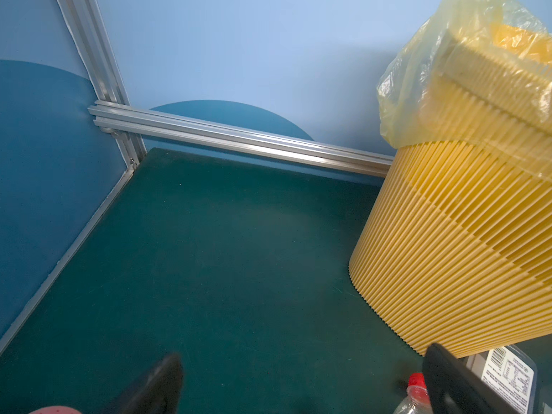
Which way should the bottle at pixel [418, 393] slide to reach the farther side edge of the photo, left or right?
left
If the gripper moved sideways into the bottle at pixel [418, 393], which side of the gripper, right or left, would trail behind the contact, as the camera sees it?
left
